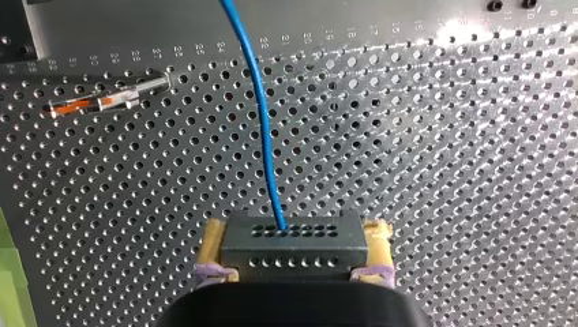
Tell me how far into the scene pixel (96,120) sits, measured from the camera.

403 mm

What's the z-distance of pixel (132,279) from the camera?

457 mm

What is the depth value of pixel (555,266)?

447 mm

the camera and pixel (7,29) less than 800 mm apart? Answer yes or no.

yes

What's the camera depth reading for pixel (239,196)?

425 mm

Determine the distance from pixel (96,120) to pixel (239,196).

158 mm

